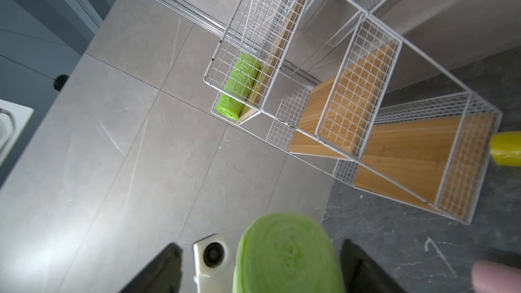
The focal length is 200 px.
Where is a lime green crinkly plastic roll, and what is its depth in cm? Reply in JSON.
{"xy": [287, 272], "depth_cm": 8.5}
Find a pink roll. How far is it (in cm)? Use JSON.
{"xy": [504, 286], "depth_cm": 25.6}
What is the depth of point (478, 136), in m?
0.37
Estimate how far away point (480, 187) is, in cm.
34.6
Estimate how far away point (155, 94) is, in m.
0.68
